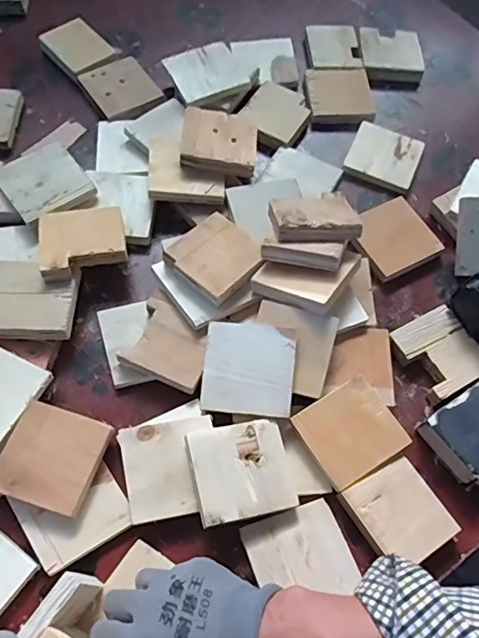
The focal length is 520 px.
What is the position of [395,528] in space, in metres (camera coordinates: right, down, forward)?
(0.145, 0.195, 0.459)

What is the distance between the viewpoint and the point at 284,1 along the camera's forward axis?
33.50 inches

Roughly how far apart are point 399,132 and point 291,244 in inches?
12.77

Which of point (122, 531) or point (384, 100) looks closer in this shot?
point (122, 531)

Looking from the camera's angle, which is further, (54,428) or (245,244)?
(245,244)

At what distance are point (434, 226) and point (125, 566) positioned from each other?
531mm

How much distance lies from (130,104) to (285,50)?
23.6cm

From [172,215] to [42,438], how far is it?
1.023 feet

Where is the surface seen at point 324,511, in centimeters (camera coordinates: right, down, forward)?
(8.1, 18.4, 47.3)

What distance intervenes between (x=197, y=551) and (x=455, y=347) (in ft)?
1.127

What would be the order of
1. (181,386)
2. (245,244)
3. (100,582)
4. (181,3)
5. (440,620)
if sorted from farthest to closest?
(181,3) > (245,244) > (181,386) > (100,582) > (440,620)

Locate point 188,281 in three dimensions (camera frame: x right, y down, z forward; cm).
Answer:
(-5.3, -3.7, 55.6)

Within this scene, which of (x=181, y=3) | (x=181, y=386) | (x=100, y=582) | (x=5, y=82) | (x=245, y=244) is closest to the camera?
(x=100, y=582)

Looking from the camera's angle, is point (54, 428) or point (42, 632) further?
point (54, 428)

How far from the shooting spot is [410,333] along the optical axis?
0.561 meters

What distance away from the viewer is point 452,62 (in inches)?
32.08

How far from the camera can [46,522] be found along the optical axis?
0.458 m

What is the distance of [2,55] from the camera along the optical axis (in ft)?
2.492

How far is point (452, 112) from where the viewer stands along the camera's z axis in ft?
2.487

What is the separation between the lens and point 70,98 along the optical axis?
0.732m

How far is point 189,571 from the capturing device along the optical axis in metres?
0.393

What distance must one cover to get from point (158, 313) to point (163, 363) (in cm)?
5.8

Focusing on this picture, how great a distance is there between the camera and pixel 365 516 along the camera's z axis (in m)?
0.462
